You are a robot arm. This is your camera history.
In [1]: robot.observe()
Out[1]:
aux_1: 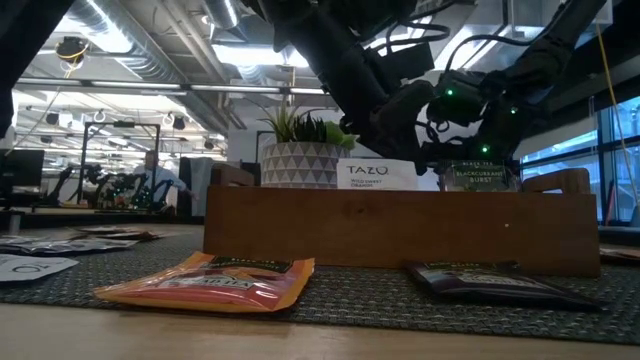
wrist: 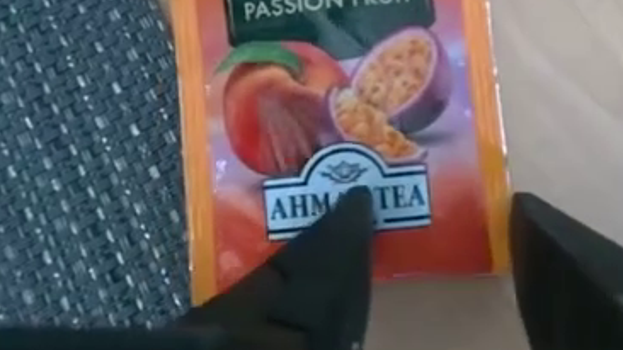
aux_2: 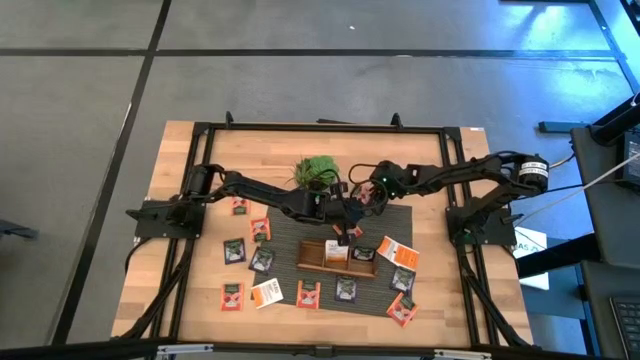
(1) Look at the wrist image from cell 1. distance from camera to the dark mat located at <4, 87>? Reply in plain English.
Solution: About 4.8 in.
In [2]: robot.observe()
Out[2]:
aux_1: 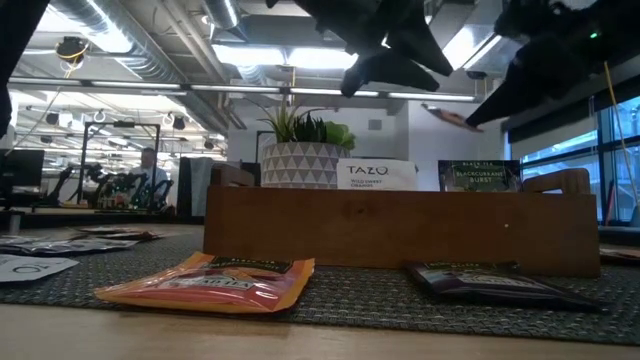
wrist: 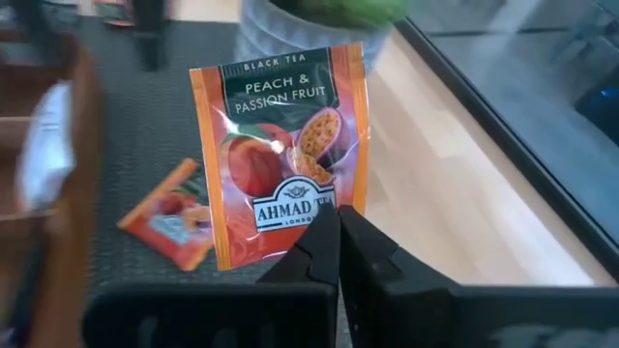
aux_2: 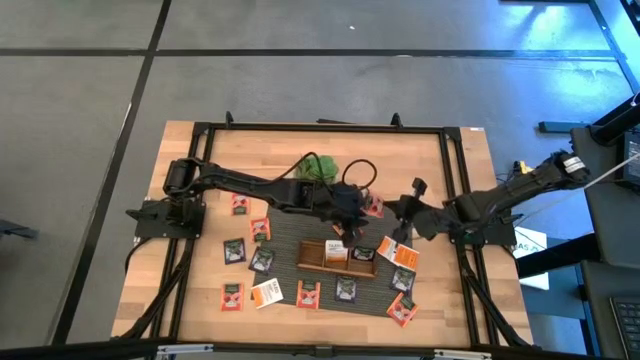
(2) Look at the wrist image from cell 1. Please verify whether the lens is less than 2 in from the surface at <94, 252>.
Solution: No.
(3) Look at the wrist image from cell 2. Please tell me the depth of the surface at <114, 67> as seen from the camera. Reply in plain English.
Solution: 12.9 in.
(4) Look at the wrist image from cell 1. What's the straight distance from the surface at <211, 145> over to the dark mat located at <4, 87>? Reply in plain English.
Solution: Roughly 1.9 in in a straight line.
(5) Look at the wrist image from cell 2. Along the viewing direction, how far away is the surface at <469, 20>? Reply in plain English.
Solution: Depth: 114.3 in.
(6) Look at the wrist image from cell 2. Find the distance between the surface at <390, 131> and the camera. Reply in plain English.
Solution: It's roughly 14.7 in from the lens.
